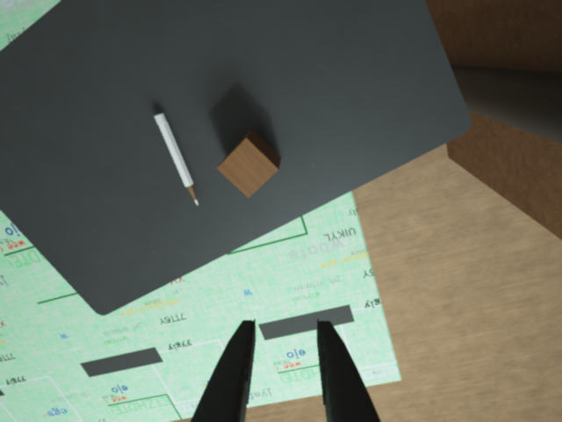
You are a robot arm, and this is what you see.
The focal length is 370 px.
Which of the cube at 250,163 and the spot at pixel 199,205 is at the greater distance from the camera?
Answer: spot at pixel 199,205
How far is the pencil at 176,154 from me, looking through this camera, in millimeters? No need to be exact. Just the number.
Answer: 378
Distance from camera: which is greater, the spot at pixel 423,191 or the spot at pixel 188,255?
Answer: spot at pixel 423,191
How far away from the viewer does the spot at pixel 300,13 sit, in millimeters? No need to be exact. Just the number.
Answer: 329
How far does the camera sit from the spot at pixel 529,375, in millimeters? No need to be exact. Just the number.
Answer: 1528
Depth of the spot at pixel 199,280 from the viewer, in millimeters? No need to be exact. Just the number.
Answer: 450
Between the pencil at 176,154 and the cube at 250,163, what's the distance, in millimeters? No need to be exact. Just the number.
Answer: 88
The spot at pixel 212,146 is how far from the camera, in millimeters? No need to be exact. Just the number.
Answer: 383
